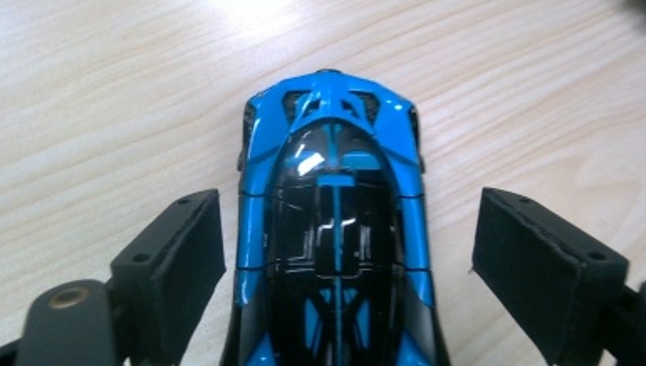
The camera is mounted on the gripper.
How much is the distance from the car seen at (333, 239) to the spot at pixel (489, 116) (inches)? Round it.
4 inches.
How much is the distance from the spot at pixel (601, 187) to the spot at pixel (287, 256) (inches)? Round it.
6 inches.
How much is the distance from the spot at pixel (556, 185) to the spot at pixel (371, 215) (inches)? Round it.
4 inches.
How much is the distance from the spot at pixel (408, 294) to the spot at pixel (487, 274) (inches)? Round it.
1 inch.
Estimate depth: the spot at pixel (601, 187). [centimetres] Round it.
16 centimetres.
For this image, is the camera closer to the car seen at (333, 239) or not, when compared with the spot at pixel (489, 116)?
Yes.
